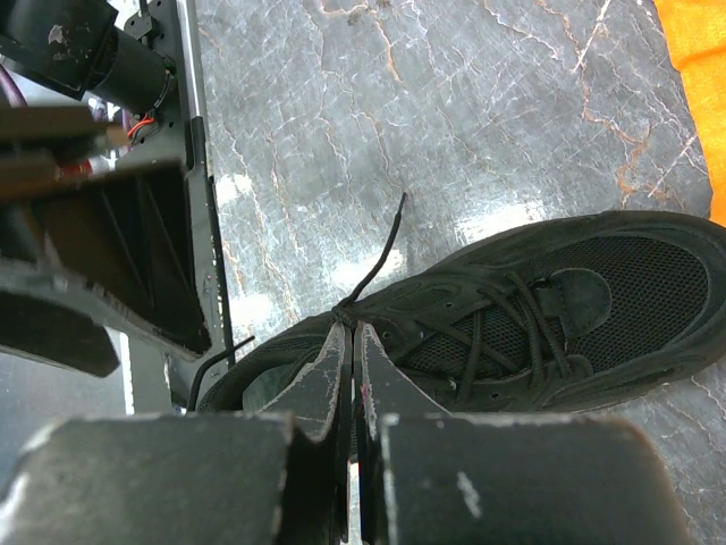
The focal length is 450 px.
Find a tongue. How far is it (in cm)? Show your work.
Location: (575, 298)
Edges: (553, 273), (599, 325)
Span in pixels = √((599 - 553)² + (325 - 273)²) = 69 px
True span ≈ 2.8 cm
Depth = focal length · true span / span in pixels = 450 · 2.8 / 69 = 18.3 cm
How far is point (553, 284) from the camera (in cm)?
19.2
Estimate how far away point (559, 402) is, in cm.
19.8
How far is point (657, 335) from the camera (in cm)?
18.1
